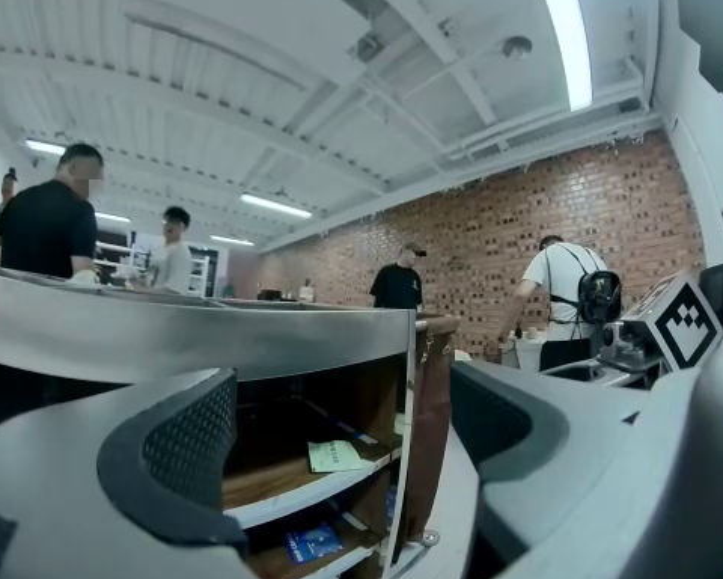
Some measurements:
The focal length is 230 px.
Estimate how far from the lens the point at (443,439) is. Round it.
0.6 metres
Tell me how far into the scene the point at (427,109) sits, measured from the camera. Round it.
1.8 metres
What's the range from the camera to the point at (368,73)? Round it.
1.3 metres
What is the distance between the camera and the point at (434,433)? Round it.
0.6 metres
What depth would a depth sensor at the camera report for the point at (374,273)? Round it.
3.6 metres
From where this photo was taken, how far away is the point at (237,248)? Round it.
5.2 metres
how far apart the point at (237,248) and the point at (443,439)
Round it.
5.8 metres
